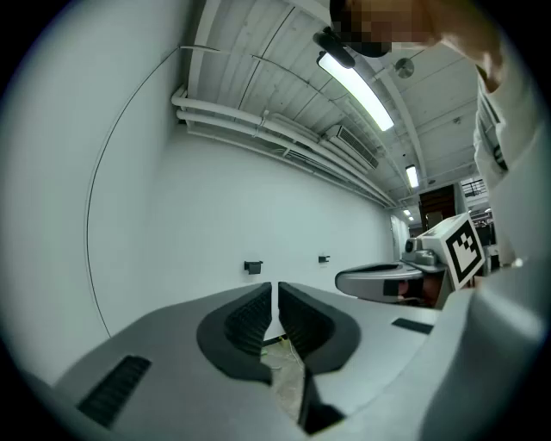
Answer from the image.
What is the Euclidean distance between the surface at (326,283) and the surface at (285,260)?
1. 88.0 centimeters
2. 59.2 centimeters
1. 88.0 centimeters

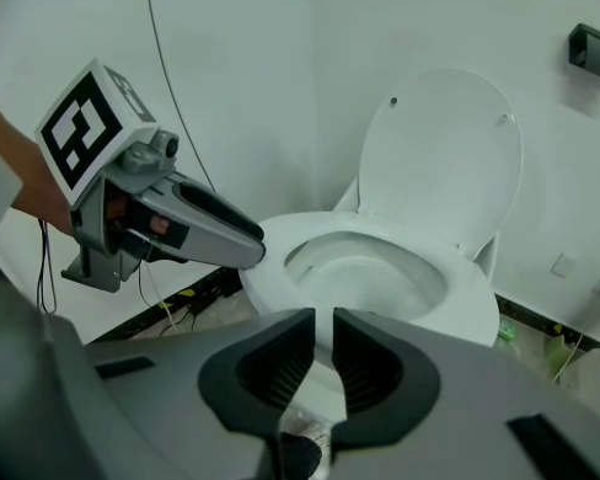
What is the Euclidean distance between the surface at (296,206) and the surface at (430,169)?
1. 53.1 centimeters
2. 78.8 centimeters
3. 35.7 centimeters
2. 78.8 centimeters

